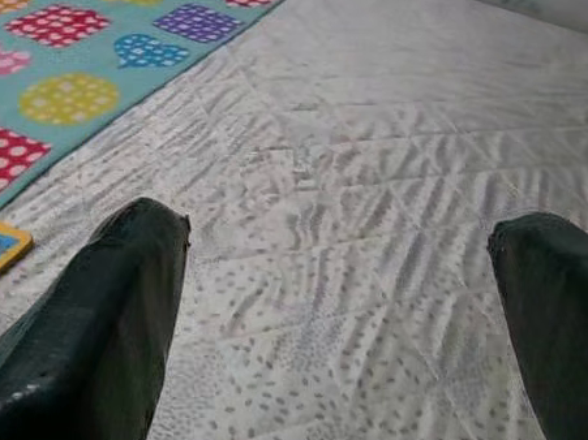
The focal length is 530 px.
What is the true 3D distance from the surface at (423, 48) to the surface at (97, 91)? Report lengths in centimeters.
~61.1 centimeters
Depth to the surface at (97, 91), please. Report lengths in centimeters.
~75.7 centimeters
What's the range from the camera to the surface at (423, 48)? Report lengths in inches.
~40.1 inches
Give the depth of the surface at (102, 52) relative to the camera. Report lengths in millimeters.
~834 millimeters
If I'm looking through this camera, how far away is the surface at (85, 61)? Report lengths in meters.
~0.808 meters
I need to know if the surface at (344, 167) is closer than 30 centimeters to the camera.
no
